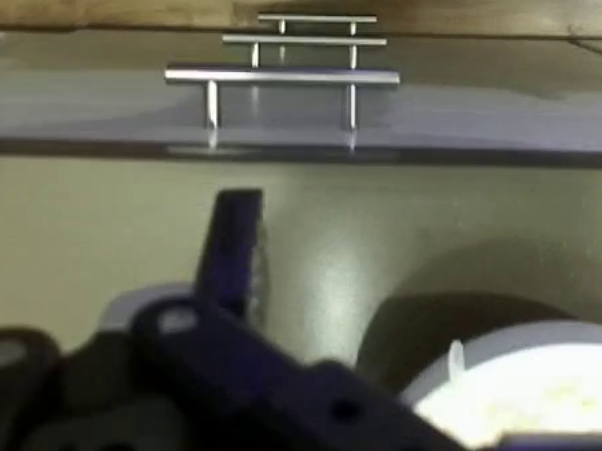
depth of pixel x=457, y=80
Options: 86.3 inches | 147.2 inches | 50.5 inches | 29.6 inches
29.6 inches
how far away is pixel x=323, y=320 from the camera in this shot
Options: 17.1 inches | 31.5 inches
17.1 inches
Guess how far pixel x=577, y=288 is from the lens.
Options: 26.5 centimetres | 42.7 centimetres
42.7 centimetres
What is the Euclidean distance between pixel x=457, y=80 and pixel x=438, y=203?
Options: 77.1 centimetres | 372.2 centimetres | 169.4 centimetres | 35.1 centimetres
35.1 centimetres
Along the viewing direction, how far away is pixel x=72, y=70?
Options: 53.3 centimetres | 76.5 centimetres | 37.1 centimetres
76.5 centimetres
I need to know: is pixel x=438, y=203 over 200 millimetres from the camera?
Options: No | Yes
Yes
